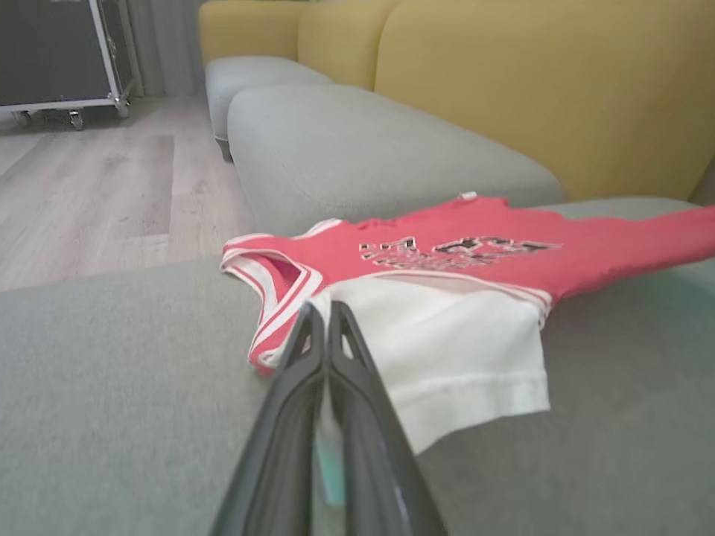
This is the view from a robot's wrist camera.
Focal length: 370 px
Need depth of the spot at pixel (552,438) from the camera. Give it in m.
It's roughly 0.216 m from the lens.

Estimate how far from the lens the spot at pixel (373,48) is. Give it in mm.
It's 1539 mm away.

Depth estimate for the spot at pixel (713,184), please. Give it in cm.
That's 83.8 cm.

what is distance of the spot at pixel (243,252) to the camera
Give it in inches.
Maybe 14.0 in.

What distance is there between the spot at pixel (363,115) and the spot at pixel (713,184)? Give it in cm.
They're about 80.2 cm apart.

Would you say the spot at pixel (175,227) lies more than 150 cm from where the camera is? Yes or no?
No

